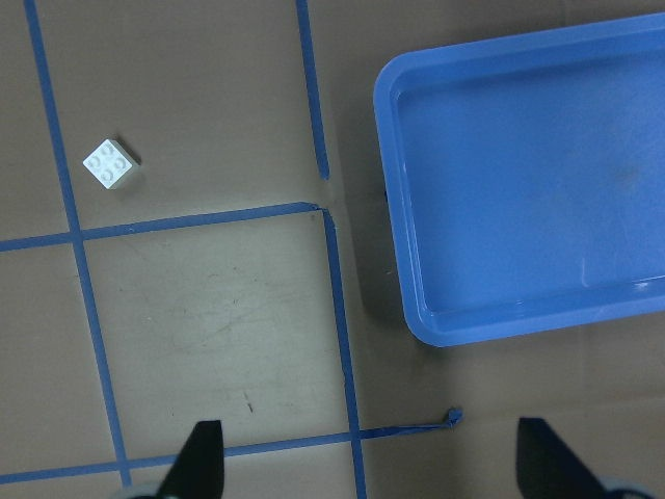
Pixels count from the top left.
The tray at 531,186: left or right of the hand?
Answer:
right
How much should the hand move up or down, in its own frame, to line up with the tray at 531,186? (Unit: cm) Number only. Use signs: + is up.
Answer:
8.7
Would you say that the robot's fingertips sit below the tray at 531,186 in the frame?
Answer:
yes
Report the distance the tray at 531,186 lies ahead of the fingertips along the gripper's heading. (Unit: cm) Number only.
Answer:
31.0
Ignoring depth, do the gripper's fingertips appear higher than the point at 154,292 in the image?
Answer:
no
